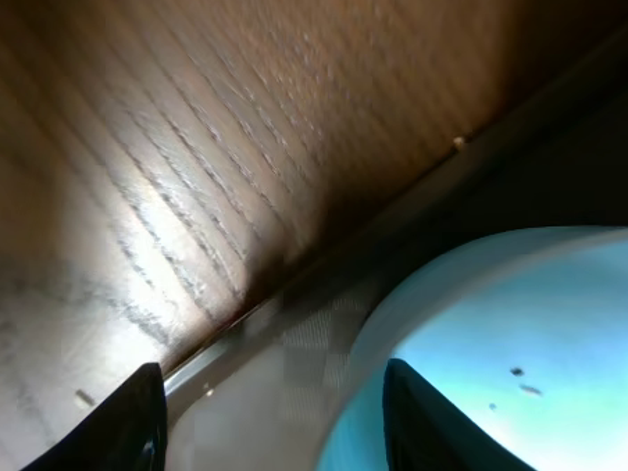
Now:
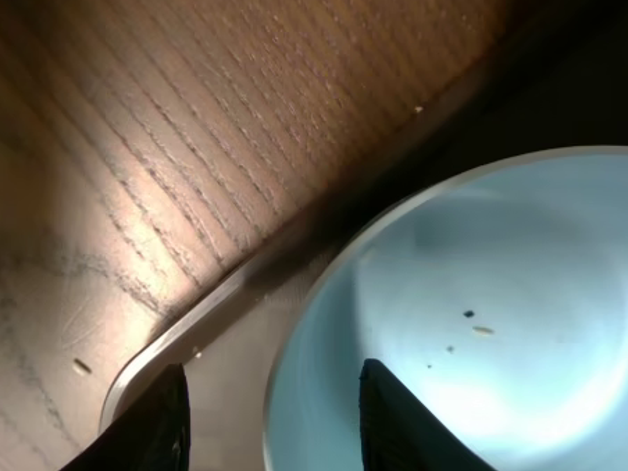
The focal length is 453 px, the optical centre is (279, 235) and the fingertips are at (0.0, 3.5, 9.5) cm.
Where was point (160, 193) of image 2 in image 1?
[174, 220]
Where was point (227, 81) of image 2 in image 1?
[251, 104]
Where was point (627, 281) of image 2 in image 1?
out of view
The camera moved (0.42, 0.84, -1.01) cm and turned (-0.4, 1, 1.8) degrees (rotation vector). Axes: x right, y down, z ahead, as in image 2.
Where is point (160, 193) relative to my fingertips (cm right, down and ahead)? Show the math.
In image 1: (174, 220)
Lens distortion: small
With the camera's turn undone = (174, 220) rotated by (0.4, -1, -1.8) degrees = (165, 220)
Parallax in y = 220 - 193 = 27 px
Pixels from centre = 220 - 235 = -15 px
Depth = (focal length × move down - pixels from centre × move ahead) / parallax = (453 × 0.84 - (-15) × (-1.01)) / 27 = (380.52 - 15.15) / 27 = 365.37 / 27 = 13.5 cm
Right of the camera = (x - centre x) × depth / focal length = (160 - 279) × 13.5 / 453 = -3.5 cm
Down from the camera = (y - centre y) × depth / focal length = (193 - 235) × 13.5 / 453 = -1.3 cm
Offset = (right, down, depth) - fingertips = (-3.5, -1.3, 13.5) - (0.0, 3.5, 9.5) = (-3.5, -4.8, 4.0) cm
If I closed now, would that point be between the fingertips? no
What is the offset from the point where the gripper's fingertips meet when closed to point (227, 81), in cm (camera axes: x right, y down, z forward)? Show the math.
In image 1: (251, 104)
Lens distortion: small, but there's too little parallax to triangulate reliably
Estimated depth ≈ 12.5 cm
Right of the camera = (x - centre x) × depth / focal length = (227 - 279) × 12.5 / 453 = -1.4 cm
Down from the camera = (y - centre y) × depth / focal length = (81 - 235) × 12.5 / 453 = -4.2 cm
Offset = (right, down, depth) - fingertips = (-1.4, -4.2, 12.5) - (0.0, 3.5, 9.5) = (-1.4, -7.7, 3.0) cm
If I closed now, would that point be between the fingertips? no
